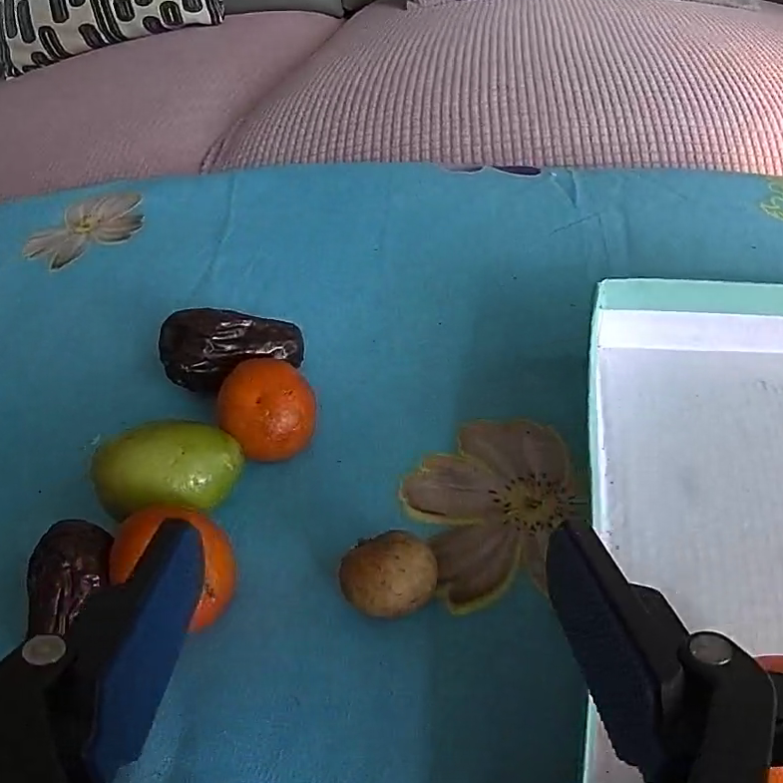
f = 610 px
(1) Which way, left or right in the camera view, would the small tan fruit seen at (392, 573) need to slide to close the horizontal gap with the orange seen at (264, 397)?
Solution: left
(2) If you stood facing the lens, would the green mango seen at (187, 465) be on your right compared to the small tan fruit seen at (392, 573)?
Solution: yes
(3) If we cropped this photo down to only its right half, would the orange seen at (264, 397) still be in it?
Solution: no
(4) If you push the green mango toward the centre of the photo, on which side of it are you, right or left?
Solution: left
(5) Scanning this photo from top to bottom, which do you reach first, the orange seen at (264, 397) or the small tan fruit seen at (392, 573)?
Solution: the orange
